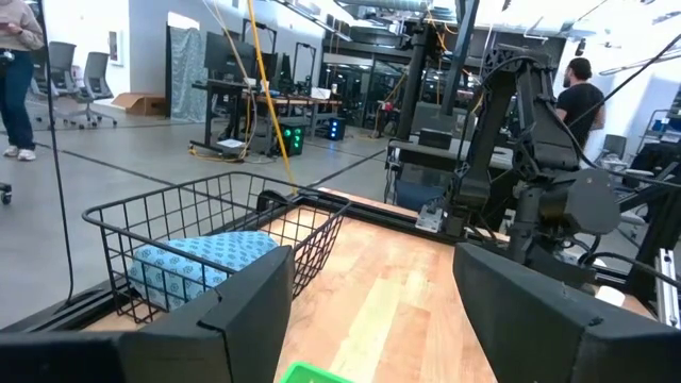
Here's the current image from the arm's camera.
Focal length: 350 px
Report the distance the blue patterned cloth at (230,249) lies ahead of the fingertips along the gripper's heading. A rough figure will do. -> 29 cm
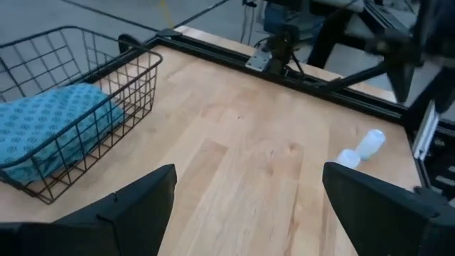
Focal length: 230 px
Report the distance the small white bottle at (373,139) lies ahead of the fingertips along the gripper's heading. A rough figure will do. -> 32 cm
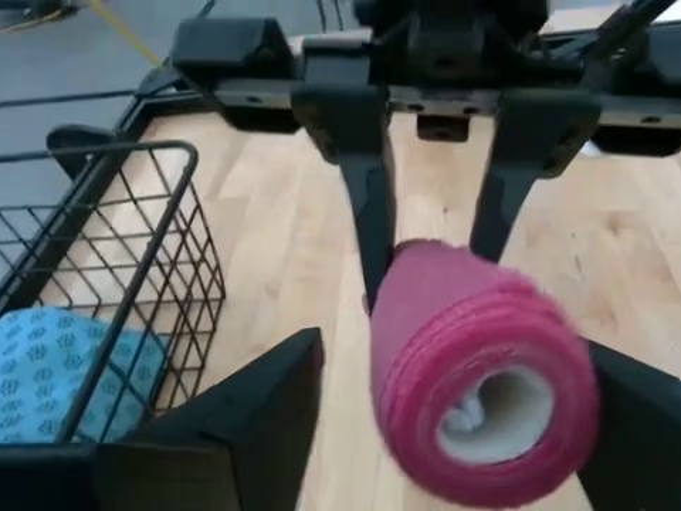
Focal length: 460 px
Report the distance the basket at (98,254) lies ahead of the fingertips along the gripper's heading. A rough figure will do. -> 27 cm
